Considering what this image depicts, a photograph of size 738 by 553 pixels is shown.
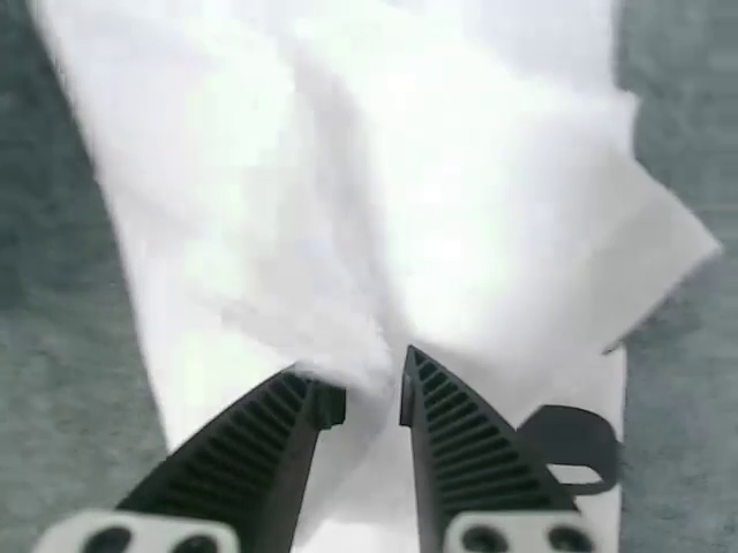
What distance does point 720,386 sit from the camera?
0.494 ft

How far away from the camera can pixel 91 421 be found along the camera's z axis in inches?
5.70

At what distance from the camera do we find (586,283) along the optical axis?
0.414ft

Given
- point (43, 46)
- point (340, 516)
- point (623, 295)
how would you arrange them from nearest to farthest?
point (43, 46) < point (623, 295) < point (340, 516)

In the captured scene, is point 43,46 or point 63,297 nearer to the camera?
point 43,46

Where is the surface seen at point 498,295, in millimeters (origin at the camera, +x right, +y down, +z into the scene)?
(29, 4, 126)

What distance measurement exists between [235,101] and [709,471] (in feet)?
0.572

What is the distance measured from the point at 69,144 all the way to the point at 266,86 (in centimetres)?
4.6

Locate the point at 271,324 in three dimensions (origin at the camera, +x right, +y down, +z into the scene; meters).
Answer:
(-0.027, 0.012, 0.128)

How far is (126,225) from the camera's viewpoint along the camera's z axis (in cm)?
12.4

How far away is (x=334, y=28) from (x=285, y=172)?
0.032 m

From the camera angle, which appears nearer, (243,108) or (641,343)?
(243,108)

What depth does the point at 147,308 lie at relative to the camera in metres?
0.131

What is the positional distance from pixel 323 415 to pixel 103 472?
79mm

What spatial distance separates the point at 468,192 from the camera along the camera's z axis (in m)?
0.117

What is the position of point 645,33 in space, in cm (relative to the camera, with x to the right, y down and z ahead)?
(5.7, -5.3, 11.2)

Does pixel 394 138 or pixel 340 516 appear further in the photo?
pixel 340 516

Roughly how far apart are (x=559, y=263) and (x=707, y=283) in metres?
0.046

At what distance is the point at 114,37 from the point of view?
0.354ft

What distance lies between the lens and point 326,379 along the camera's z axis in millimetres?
122

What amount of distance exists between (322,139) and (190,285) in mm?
46

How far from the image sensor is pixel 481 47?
0.112 meters

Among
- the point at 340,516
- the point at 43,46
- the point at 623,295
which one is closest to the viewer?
the point at 43,46
